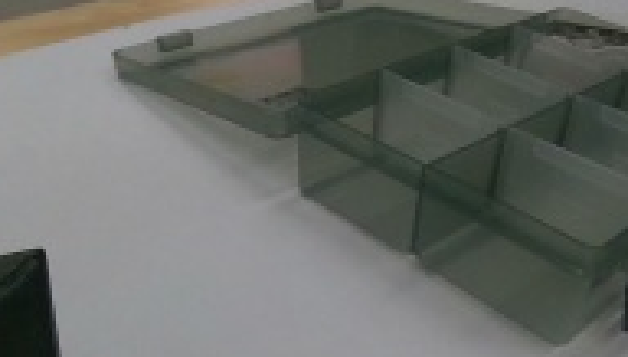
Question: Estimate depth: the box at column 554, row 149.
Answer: 25.5 centimetres.

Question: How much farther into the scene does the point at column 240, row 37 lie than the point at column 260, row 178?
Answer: 11.7 centimetres.

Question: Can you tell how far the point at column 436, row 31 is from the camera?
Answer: 44.2 centimetres.

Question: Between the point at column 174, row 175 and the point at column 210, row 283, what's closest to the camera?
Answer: The point at column 210, row 283.

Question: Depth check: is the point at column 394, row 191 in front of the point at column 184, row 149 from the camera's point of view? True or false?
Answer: True.

